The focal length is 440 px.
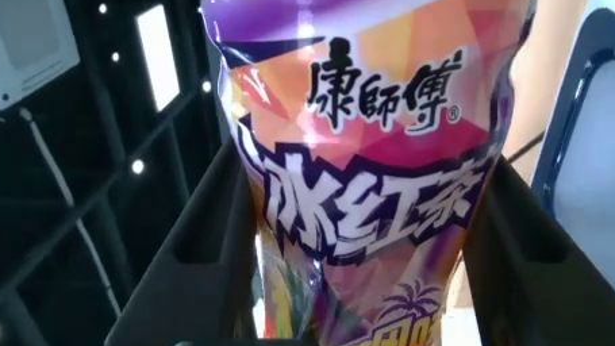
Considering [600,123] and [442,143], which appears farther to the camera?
[600,123]

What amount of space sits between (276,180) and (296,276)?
2.4cm

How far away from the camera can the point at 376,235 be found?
0.276 feet

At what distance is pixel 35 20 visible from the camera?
7.394ft

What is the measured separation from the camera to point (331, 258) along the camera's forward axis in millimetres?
88

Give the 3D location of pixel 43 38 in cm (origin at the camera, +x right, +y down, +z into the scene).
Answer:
(-138.3, -70.8, 230.1)

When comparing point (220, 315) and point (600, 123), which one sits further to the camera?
point (600, 123)

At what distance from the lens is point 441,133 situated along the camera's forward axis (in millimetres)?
73

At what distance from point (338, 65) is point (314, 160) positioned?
0.058 ft

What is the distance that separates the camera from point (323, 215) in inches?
3.24

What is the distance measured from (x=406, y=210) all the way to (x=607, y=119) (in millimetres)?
91

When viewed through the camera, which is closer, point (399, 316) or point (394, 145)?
point (394, 145)

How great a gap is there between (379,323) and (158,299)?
5.0 cm

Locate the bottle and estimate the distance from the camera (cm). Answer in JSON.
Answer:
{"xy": [357, 162], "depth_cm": 7.5}

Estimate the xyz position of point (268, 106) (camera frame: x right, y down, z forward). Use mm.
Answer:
(-7, -11, 74)

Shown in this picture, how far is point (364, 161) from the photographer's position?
0.244 ft

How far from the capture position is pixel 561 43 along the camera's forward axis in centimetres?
32.3

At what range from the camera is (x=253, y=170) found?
0.283 ft
